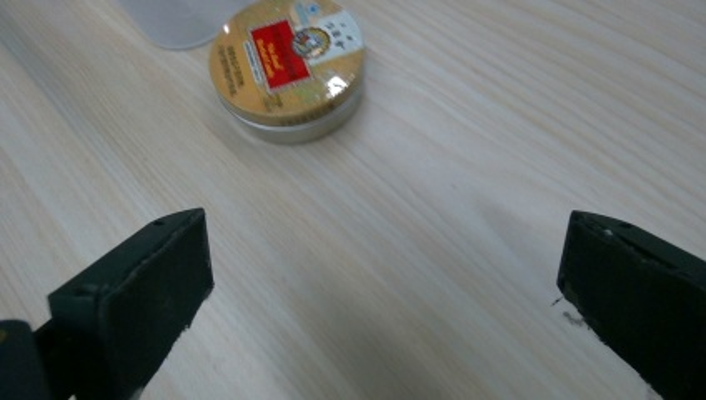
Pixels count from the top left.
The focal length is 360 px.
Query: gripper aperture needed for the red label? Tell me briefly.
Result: Something like 0.6 in.
